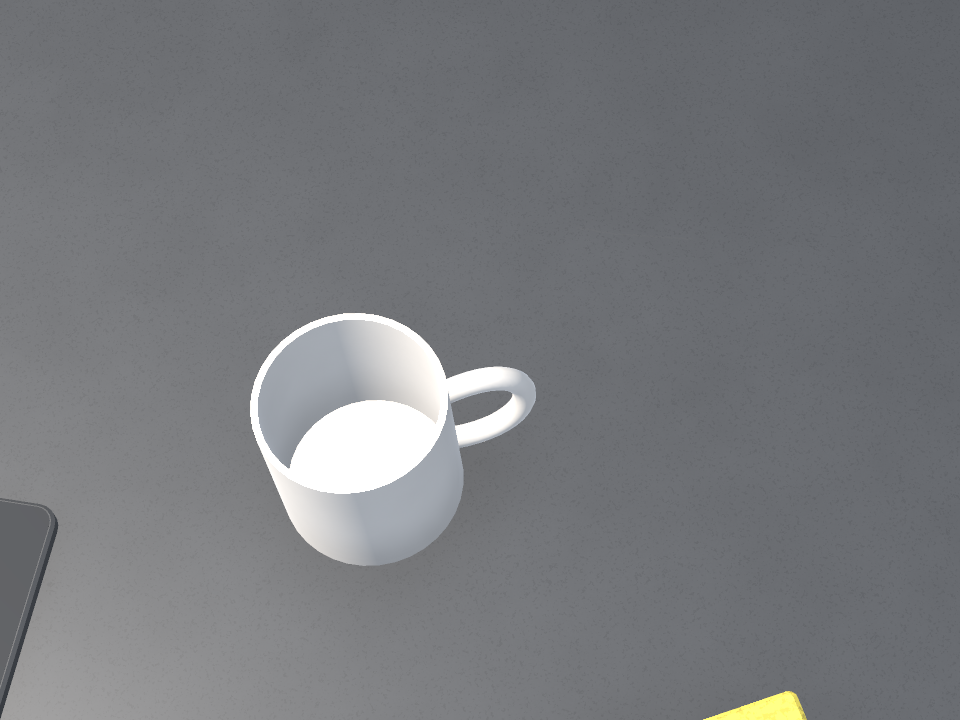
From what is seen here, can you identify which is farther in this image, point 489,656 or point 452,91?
point 452,91

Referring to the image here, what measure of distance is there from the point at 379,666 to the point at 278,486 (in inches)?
3.50

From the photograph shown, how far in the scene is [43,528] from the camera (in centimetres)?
82.1

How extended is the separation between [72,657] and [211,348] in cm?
15.5

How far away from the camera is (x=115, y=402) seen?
33.69 inches

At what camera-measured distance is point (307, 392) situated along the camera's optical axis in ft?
2.666

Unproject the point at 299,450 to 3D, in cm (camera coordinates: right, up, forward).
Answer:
(-8.0, -4.0, 83.4)

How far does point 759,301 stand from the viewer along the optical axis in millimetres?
857

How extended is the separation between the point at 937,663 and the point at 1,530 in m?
0.406

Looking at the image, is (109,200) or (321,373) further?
(109,200)

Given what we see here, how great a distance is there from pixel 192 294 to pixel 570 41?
22.6 cm

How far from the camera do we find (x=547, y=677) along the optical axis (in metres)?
0.784

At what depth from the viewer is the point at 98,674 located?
798 millimetres

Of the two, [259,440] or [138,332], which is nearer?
[259,440]

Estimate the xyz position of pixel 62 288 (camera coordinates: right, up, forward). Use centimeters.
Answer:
(-19.7, 3.4, 88.4)

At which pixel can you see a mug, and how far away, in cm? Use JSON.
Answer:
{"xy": [366, 430], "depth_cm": 83.6}

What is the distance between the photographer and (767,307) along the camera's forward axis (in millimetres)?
855

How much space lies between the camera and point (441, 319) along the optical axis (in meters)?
0.863
